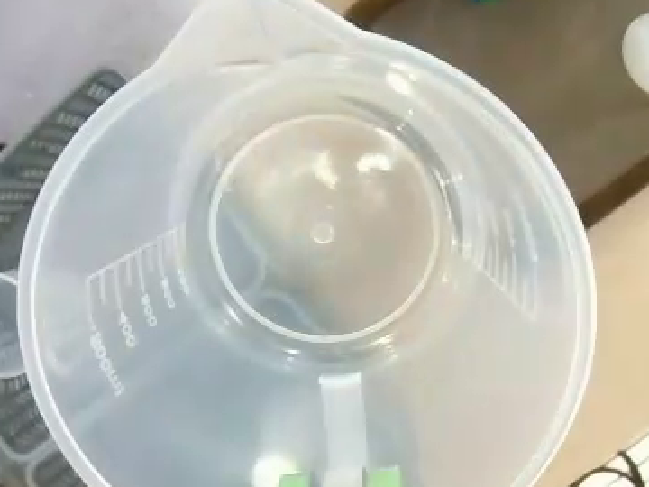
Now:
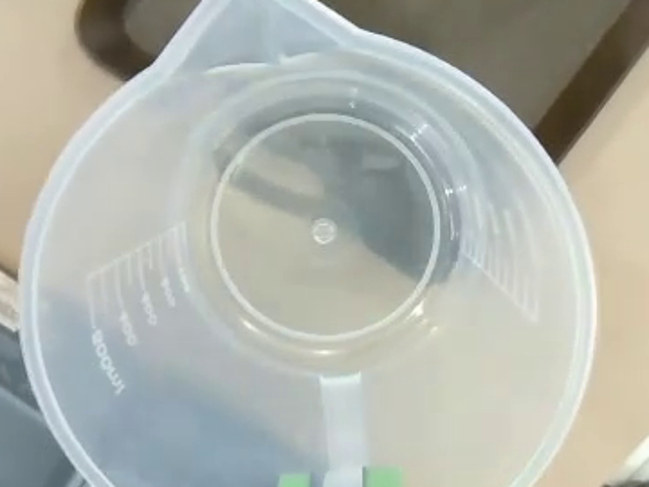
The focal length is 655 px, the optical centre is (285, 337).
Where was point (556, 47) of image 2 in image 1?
[627, 143]
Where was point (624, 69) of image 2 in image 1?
out of view
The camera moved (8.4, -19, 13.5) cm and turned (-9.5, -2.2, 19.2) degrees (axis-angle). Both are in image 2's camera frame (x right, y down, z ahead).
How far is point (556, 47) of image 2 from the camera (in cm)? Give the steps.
Same point in image 1: (627, 143)
Lens distortion: too large to triangulate
Depth by eye ≈ 35.3 cm
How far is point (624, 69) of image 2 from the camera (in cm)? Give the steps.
Same point in image 1: out of view, so can't triangulate
Depth by eye ≈ 32.8 cm
